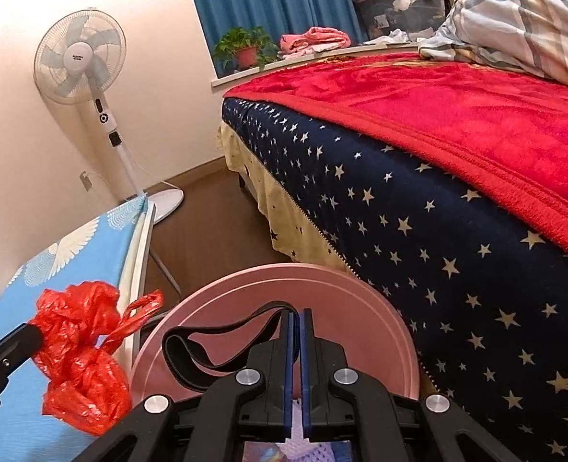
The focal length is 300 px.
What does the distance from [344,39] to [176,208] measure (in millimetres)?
1388

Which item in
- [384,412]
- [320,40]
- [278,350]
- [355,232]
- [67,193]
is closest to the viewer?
[384,412]

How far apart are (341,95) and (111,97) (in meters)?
1.461

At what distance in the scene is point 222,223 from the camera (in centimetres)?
116.8

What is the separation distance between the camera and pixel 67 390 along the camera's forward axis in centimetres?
12.6

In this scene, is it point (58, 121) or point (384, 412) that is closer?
point (384, 412)

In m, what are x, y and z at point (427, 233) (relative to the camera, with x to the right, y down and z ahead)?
(0.076, 0.001, 0.144)

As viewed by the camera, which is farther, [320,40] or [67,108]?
[320,40]

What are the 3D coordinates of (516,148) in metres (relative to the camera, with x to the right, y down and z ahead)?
(0.122, -0.046, 0.116)

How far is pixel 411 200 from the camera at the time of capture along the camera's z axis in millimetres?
153

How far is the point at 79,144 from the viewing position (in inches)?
47.25

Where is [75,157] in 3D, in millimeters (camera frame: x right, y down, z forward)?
(-1002, -368, 1133)

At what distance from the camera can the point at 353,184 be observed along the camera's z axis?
0.689 ft

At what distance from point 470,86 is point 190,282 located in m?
0.894

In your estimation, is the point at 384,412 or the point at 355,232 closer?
the point at 384,412

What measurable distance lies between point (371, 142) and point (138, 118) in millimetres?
1521

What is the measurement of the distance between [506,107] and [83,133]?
1.724 metres

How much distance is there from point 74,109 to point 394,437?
1.766 m

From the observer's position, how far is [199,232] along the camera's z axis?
1157 millimetres

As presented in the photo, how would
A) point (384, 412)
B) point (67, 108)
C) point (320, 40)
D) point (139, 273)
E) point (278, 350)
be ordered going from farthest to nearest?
point (320, 40), point (67, 108), point (139, 273), point (278, 350), point (384, 412)

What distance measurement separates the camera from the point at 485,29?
41.2 centimetres

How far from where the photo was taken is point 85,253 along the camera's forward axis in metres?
0.479

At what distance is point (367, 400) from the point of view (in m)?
0.064
